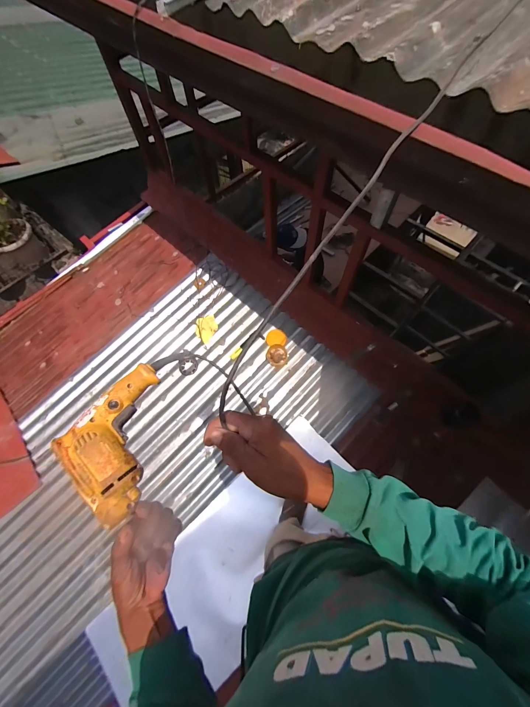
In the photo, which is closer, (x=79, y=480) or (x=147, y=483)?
(x=79, y=480)

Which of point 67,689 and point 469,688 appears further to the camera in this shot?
point 67,689

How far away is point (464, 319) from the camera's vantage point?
2.168 m

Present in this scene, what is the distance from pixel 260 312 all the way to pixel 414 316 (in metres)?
1.388

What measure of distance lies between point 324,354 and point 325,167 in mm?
918

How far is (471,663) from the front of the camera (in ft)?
0.632

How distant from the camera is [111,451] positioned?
39.7 centimetres

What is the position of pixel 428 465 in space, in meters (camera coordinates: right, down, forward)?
(0.789, 0.540, 1.349)

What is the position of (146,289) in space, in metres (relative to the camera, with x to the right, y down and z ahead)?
(-0.854, -0.459, 2.009)

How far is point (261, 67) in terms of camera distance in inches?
20.00

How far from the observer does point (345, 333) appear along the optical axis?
1577 mm

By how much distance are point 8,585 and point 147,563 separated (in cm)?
191.3

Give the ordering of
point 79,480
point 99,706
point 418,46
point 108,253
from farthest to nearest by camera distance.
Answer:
point 108,253
point 99,706
point 418,46
point 79,480

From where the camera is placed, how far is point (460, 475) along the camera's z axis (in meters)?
1.296

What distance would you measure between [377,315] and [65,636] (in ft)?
9.555

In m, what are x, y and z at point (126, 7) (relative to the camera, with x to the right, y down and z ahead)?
(-0.309, -0.772, 0.624)

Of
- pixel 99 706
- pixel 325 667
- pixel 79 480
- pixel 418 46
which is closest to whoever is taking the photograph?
pixel 325 667

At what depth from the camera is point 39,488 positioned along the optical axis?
1717 millimetres

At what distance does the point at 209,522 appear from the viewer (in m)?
1.420

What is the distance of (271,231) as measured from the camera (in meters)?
1.562

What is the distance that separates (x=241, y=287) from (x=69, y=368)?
1272mm

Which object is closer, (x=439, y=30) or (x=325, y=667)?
(x=325, y=667)

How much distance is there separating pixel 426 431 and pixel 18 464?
236.3 cm
